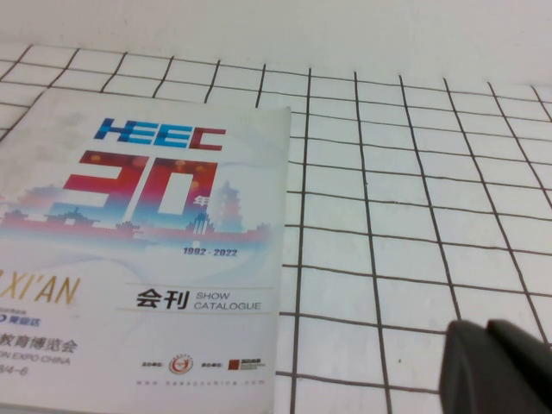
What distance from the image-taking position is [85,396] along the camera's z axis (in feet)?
0.799

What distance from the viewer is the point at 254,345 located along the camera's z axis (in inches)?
10.73

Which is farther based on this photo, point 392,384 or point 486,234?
point 486,234

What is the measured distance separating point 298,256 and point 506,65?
0.350 metres

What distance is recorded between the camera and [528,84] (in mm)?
554

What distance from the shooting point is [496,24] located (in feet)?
1.674

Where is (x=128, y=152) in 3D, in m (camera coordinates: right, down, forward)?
(-0.109, -0.049, 0.391)

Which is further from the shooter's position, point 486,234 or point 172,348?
point 486,234

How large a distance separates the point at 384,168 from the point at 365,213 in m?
0.063

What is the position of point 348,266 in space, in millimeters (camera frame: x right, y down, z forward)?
(48, 31, 333)

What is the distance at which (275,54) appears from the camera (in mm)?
540

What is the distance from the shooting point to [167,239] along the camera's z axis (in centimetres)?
32.6

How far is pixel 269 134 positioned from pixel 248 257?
14.8 centimetres

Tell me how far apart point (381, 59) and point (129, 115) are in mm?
264

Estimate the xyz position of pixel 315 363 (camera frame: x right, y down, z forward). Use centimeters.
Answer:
(2.2, 7.7, 27.7)

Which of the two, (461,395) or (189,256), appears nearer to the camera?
(461,395)

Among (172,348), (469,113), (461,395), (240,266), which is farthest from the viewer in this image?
(469,113)

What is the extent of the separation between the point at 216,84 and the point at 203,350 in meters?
0.311

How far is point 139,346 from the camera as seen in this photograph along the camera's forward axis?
266 millimetres

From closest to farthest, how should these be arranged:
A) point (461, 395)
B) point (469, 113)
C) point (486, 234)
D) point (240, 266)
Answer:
point (461, 395)
point (240, 266)
point (486, 234)
point (469, 113)

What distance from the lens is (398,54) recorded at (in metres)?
0.535

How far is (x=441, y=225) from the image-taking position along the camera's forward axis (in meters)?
0.373

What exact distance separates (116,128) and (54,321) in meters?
0.188
